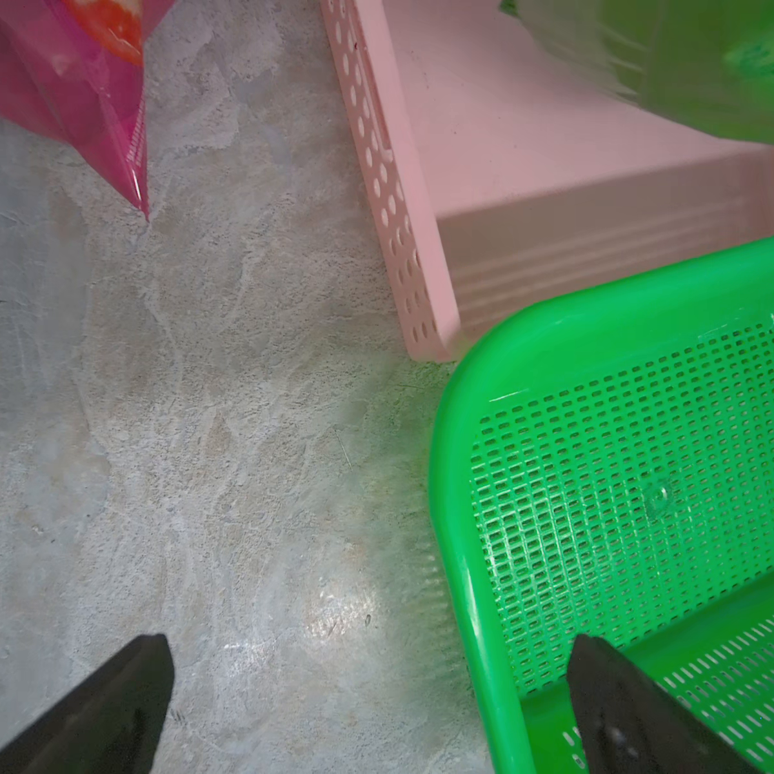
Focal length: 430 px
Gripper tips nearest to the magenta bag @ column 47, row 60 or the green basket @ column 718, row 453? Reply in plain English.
The magenta bag — that one's closer.
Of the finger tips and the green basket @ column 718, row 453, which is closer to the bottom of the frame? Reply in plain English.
The finger tips are nearer the bottom of the frame than the green basket @ column 718, row 453.
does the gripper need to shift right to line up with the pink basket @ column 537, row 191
yes
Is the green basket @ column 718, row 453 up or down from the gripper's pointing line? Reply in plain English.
In the gripper's own frame, pointing straight at the green basket @ column 718, row 453 requires the gripper to move down.
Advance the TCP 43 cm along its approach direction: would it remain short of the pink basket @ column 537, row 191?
no
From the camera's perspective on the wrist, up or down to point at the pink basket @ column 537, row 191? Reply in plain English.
Go up to aim at the pink basket @ column 537, row 191.
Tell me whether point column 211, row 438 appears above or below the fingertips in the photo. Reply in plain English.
Point column 211, row 438 appears above the fingertips in the photo.
